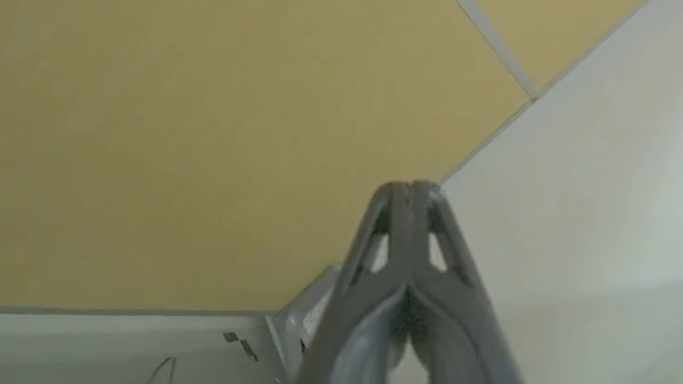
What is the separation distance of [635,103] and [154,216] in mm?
812

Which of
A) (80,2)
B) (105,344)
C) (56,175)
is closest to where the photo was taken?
(80,2)

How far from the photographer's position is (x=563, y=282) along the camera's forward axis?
97.5 cm

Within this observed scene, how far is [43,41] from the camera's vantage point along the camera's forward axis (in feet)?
1.77

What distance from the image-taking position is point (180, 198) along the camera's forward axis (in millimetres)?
802

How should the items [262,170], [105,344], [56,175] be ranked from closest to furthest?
[56,175]
[262,170]
[105,344]

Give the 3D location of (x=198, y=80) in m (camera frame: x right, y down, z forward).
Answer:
(-0.158, -0.124, 0.647)

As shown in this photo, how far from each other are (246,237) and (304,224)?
0.337 feet

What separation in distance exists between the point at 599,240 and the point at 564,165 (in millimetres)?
151

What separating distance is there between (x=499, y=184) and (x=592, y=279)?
248 millimetres

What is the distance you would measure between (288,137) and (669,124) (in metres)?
0.65

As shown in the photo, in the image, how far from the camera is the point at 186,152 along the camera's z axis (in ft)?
2.41

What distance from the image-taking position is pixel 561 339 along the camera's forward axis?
935mm

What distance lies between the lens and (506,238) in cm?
105.0

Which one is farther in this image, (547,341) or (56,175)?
(547,341)

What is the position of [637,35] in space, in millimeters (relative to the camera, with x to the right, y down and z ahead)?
(534, -284, 954)

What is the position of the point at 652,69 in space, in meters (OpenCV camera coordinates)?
(0.556, -0.218, 0.943)

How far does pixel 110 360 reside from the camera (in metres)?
0.99

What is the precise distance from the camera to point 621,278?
0.92 m

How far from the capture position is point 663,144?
91.2cm

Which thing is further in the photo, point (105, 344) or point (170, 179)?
point (105, 344)

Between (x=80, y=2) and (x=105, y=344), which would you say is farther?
(x=105, y=344)

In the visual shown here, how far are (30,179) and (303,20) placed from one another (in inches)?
13.71
